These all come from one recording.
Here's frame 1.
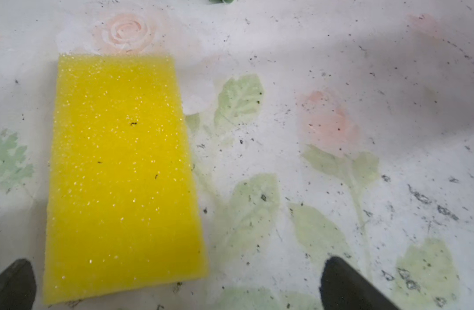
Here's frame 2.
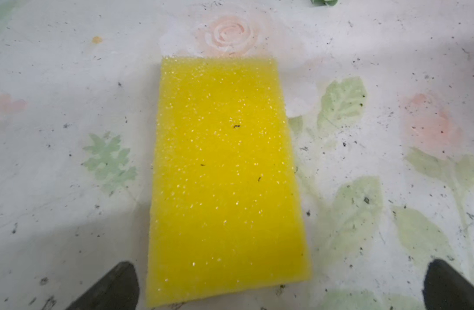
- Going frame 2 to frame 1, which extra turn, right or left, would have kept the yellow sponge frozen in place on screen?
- Left.
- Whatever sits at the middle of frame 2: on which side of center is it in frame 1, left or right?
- Left.
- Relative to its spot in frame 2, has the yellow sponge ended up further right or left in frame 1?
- Left.
